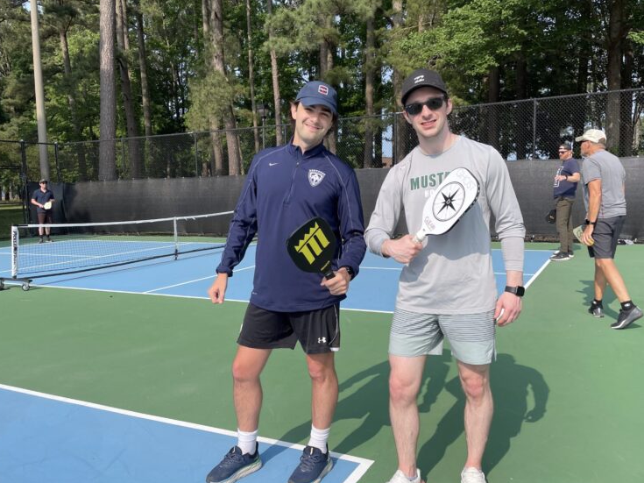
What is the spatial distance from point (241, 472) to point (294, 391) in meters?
1.25

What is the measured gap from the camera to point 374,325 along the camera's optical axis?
580cm

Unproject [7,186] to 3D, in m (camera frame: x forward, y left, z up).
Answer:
(52.36, 29.77, 5.22)

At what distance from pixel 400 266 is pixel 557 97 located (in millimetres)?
6683

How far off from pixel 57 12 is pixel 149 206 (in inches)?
570

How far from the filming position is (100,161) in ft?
66.0

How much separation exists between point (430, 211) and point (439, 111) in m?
0.45

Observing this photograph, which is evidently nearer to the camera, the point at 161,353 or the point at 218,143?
the point at 161,353

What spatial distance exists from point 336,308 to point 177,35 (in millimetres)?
37983

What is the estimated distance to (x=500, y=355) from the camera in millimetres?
4696

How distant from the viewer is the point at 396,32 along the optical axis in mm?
21450

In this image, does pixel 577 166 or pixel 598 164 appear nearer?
pixel 598 164

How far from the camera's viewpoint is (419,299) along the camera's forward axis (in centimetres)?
246

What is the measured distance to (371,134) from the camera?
1643 centimetres

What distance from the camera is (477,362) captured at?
93.2 inches

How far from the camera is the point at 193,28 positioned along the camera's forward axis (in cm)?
3536

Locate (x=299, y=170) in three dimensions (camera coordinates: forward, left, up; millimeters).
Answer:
(2707, 111, 346)

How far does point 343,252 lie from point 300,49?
21.2 metres

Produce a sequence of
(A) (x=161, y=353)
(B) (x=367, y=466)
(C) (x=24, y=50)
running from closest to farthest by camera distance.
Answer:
(B) (x=367, y=466) → (A) (x=161, y=353) → (C) (x=24, y=50)

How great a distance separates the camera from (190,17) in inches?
1354

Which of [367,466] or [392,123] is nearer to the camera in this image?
[367,466]

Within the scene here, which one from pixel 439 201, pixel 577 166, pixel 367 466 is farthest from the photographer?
pixel 577 166

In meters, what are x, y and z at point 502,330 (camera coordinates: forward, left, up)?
(5.47, -1.78, -0.87)
